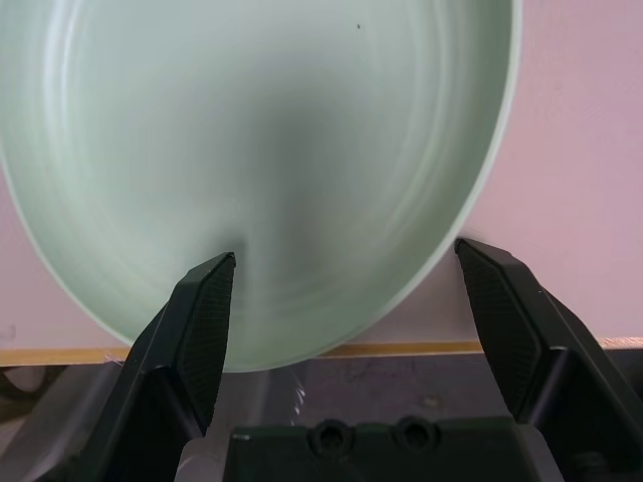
From where the picture was taken, the spot at pixel [527, 396] is about 8.6 cm away.
The additional distance from the camera to the spot at pixel [353, 109], beyond the spot at pixel [608, 102], is 2.6 cm.
From where the picture was taken, the pale green round plate at [251, 121] is about 14.4 cm away.
The spot at pixel [409, 238] and the pale green round plate at [251, 121] are 7.1 cm apart.
The spot at pixel [449, 295] lies at roughly 12.5 cm from the camera.
From the lens, the spot at pixel [409, 238] is about 12.5 cm away.
Depth comparison of the spot at pixel [399, 236] and the spot at pixel [135, 17]: the farther is the spot at pixel [135, 17].
